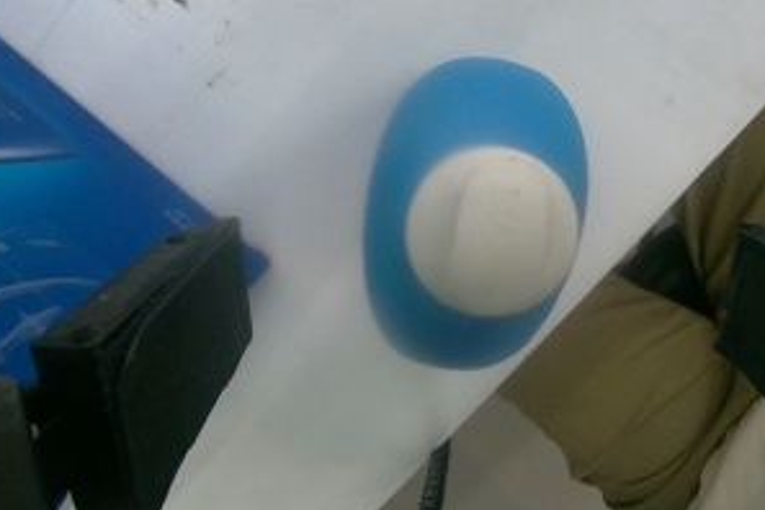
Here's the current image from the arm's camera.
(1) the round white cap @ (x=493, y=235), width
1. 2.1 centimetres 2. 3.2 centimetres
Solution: 2
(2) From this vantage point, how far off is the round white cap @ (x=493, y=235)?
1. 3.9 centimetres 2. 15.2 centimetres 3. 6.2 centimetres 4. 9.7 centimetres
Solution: 4
